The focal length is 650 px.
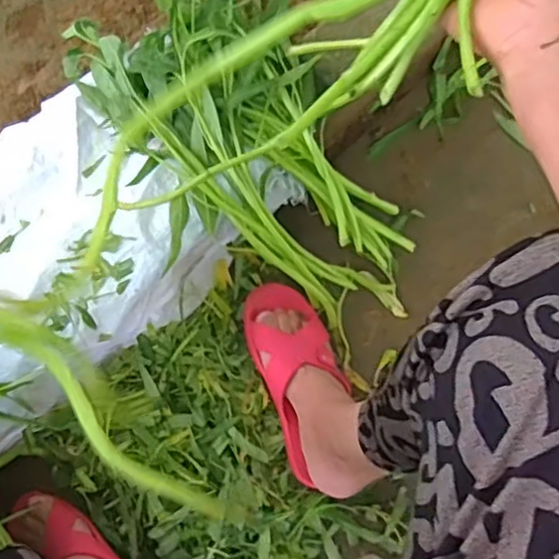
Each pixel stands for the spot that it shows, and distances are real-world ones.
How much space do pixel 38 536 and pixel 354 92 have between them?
1.911ft

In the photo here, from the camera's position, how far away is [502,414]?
391mm

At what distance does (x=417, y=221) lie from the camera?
88.2cm

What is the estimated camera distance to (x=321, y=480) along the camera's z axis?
0.733 metres

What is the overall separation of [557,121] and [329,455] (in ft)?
1.422

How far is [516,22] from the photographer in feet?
1.239

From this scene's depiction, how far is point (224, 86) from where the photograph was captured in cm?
68.6

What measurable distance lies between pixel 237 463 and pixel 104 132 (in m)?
0.424

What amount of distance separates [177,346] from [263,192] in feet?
0.684

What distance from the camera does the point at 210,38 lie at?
0.673 metres

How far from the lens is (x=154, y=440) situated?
725 mm

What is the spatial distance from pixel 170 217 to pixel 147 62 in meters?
0.168

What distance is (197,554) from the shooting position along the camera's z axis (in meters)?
0.719

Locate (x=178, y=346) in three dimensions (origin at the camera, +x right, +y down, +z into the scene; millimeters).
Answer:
(-127, 81, 773)

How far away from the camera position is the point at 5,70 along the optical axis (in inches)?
32.85

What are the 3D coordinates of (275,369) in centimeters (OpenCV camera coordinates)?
(-1.1, 10.4, 75.9)

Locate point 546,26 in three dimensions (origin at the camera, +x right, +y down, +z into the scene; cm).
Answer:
(13.0, -12.9, 37.3)
